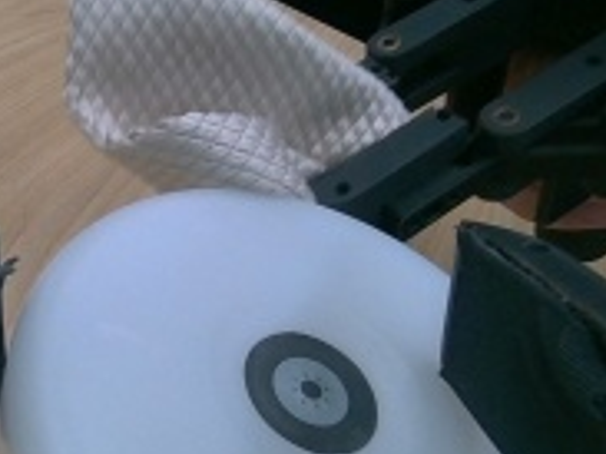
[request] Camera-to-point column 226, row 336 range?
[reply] 8.9 centimetres
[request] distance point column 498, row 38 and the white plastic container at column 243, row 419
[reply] 13.2 centimetres
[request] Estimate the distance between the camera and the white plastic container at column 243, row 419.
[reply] 8.1 centimetres
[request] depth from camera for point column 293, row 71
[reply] 13.9 centimetres
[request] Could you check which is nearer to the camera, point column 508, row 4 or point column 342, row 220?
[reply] point column 342, row 220
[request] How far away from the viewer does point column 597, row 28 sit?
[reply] 18.2 centimetres
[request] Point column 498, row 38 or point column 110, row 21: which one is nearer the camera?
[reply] point column 110, row 21
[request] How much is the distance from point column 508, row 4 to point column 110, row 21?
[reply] 9.6 centimetres
